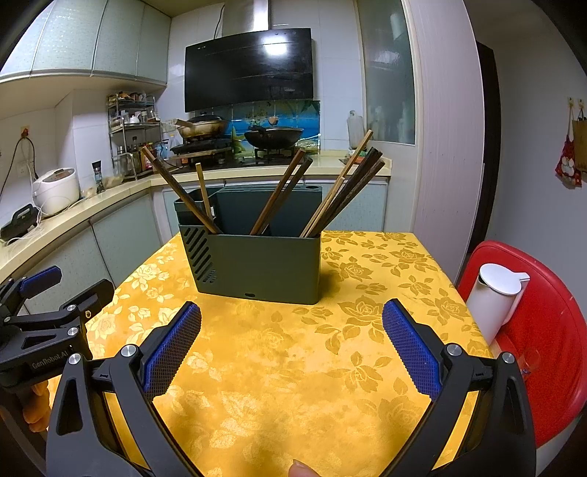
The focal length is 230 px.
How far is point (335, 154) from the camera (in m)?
1.41
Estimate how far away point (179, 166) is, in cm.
138.4
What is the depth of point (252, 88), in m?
1.15
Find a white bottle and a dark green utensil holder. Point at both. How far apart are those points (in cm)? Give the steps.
White bottle: pixel (355, 121), depth ≈ 121.7 cm
Dark green utensil holder: pixel (235, 264), depth ≈ 32.3 cm
Offset across the image ≈ 90.6 cm
Depth offset = 121.7 - 32.3 = 89.4 cm
Distance = sqrt(offset across the image^2 + depth offset^2) = sqrt(90.6^2 + 89.4^2) = 127.3 cm
